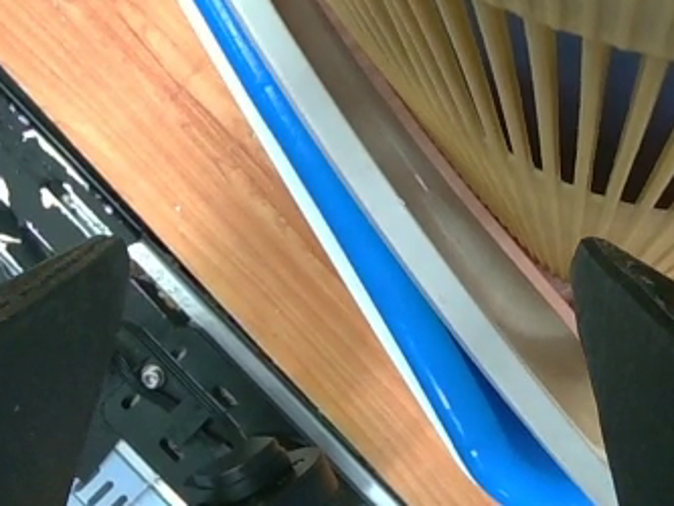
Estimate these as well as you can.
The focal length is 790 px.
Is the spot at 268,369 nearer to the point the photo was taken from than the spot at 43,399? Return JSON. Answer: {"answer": false}
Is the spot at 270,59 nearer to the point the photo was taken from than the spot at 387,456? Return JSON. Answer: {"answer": true}
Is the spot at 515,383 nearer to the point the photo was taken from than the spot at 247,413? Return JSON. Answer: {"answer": true}
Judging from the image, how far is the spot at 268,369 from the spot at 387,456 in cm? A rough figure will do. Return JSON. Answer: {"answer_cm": 8}
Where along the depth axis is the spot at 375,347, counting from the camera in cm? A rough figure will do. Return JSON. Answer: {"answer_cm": 45}
